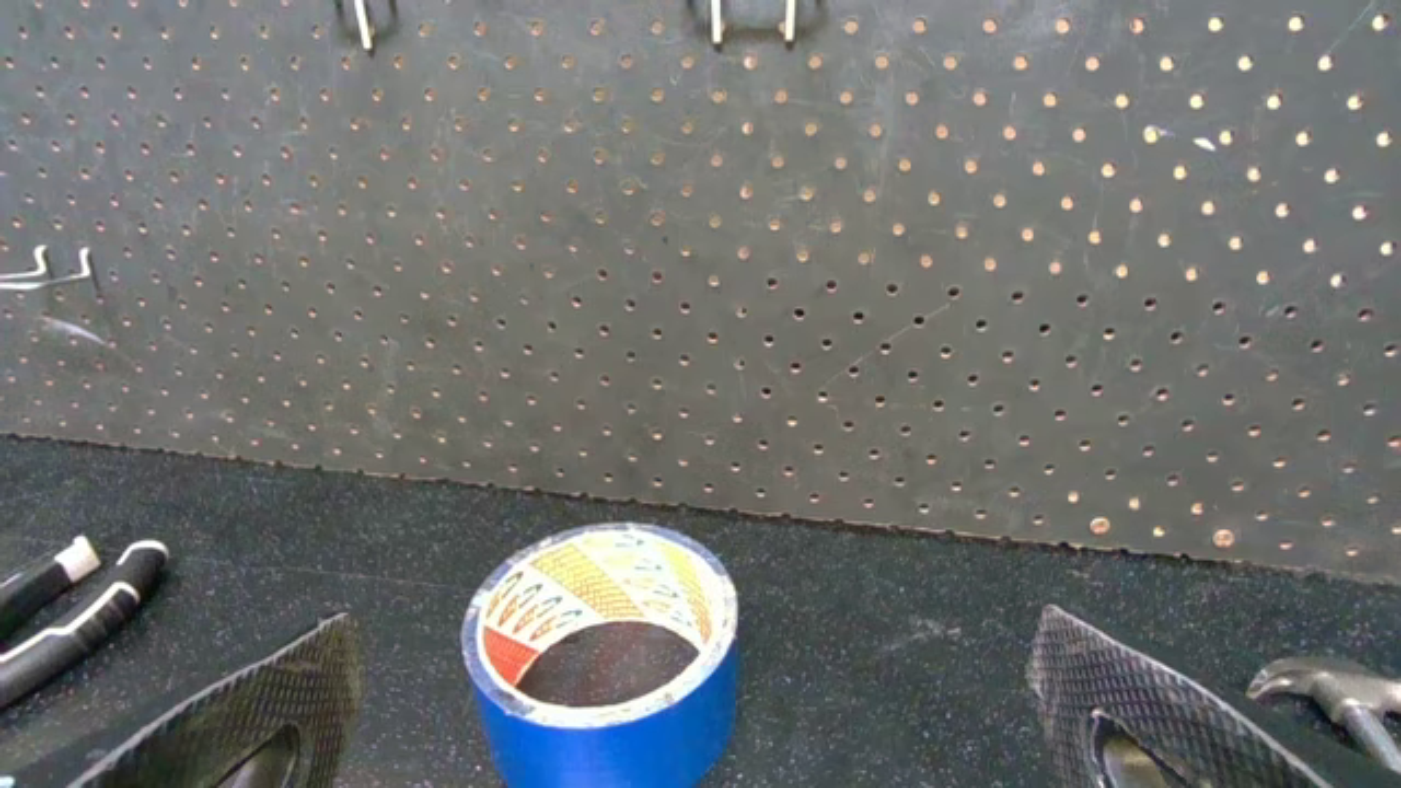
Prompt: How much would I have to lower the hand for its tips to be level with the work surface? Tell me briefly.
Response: The tips are 6.1 inches up.

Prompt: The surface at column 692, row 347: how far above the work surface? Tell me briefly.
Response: Its height is 3.3 inches.

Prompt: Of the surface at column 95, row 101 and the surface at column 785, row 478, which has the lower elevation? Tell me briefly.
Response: It's the surface at column 785, row 478.

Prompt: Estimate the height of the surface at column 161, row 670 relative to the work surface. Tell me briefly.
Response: Its height is 0.0 inches.

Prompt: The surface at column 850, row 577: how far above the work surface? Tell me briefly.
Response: It's 0.0 inches up.

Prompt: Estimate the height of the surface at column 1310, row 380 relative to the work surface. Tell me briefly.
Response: It's 3.5 inches up.

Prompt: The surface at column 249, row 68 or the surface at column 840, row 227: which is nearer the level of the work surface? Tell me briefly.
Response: It's the surface at column 840, row 227.

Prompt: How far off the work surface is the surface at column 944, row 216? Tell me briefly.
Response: Its height is 5.8 inches.

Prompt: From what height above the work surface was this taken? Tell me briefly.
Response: The camera is at 9.2 inches.

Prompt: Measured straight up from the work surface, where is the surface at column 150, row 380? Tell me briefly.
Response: Its height is 1.7 inches.

